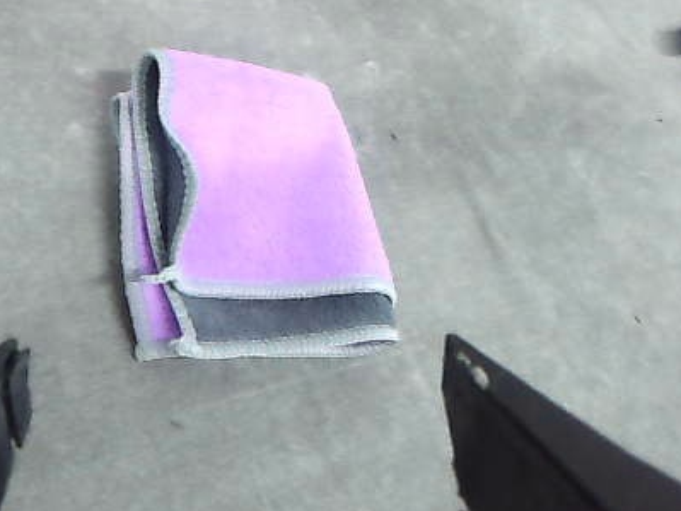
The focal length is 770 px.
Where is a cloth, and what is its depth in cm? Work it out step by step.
Pixel: (255, 255)
Opposite edges: (247, 64), (262, 354)
Size in pixels = sqrt((262 - 247)**2 + (354 - 64)**2) = 290 px
Real size ~ 13.4 cm
Depth = focal length * real size / size in pixels = 770 * 13.4 / 290 = 35.6 cm
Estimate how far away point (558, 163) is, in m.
0.478
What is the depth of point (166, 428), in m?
0.289
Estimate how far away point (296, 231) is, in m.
0.339
